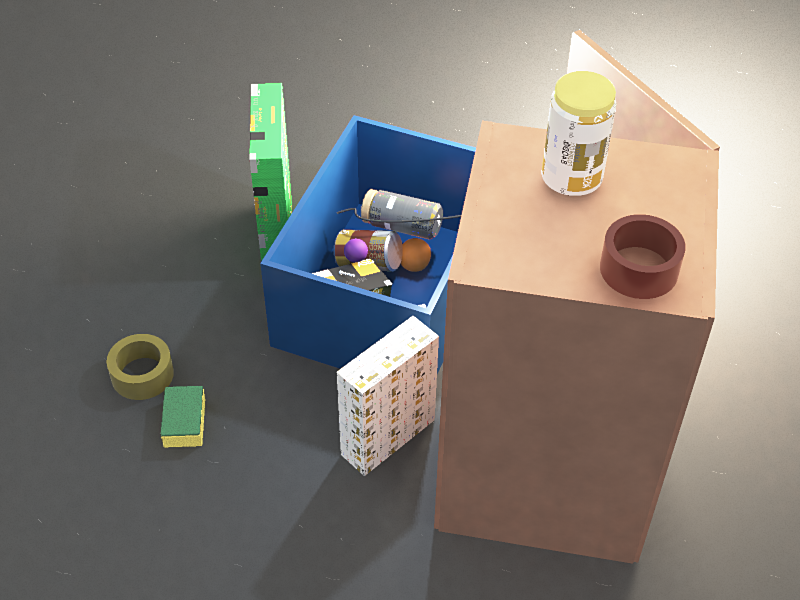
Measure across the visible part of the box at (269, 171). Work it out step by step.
Physical size ≈ 6.5 cm
Endpoints: (251, 173), (288, 170)
Apparent size = √((288 − 251)² + (173 − 170)²) = 37 px
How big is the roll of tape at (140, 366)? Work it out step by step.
Physical size ≈ 11.8 cm
Endpoints: (131, 335), (149, 397)
Apparent size = √((149 − 131)² + (397 − 335)²) = 65 px
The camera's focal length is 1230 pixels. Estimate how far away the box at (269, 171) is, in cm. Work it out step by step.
Distance = focal length × physical size / apparent size = 1230 × 6.5 / 37 = 216.1 cm
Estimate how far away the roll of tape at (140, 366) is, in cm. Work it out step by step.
Distance = focal length × physical size / apparent size = 1230 × 11.8 / 65 = 223.3 cm
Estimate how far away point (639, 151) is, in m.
1.667
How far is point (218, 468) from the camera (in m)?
2.035
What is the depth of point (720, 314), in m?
2.260
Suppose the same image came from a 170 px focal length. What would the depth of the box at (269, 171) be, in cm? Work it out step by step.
Distance = focal length × physical size / apparent size = 170 × 6.5 / 37 = 29.9 cm
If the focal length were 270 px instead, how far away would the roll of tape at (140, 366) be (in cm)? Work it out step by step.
Distance = focal length × physical size / apparent size = 270 × 11.8 / 65 = 49.0 cm
